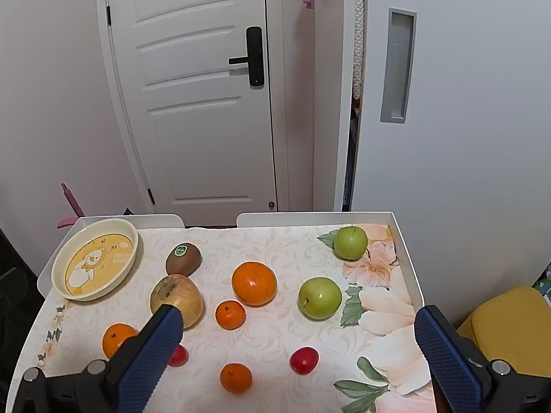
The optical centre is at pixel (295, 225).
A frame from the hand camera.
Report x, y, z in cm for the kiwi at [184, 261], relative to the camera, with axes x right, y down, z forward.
(-16.9, 4.5, 38.1)
